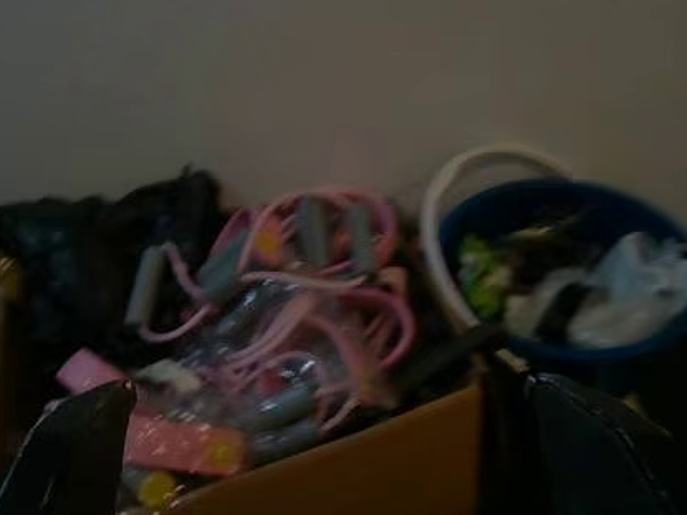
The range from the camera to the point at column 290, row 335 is 28.6 inches.
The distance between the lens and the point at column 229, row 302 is 30.4 inches.
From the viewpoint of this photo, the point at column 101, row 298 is 30.7 inches away.
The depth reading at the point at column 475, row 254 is 34.2 inches.
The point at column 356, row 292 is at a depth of 30.1 inches.
